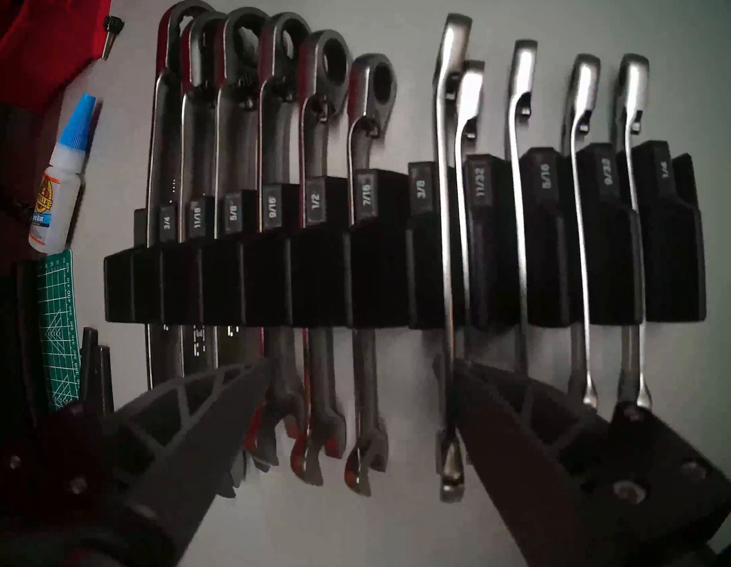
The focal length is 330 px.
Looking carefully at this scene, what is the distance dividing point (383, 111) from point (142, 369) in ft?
0.608

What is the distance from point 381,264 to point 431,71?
3.32 inches

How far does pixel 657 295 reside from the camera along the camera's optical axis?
0.086 meters

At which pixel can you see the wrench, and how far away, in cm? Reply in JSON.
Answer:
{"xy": [443, 226], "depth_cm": 9.8}

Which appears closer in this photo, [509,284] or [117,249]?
[509,284]

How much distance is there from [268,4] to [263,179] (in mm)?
105

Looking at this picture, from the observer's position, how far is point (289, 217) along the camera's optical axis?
0.119 meters

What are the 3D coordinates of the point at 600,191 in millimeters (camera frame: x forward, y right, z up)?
(90, 69, 27)

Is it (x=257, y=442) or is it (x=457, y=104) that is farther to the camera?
(x=257, y=442)

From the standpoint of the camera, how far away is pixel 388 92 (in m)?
0.122

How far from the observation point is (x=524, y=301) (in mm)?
101

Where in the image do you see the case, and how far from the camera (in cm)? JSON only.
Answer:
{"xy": [393, 281], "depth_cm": 10.5}

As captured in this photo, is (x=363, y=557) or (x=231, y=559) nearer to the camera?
(x=363, y=557)

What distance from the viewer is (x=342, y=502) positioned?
0.140m

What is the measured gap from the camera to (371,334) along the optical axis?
0.421 feet

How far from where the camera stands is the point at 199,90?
0.131 meters

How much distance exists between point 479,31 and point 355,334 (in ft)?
0.430

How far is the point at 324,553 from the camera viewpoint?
14.4 centimetres

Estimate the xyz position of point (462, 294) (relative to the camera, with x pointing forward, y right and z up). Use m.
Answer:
(0.101, 0.030, -0.003)
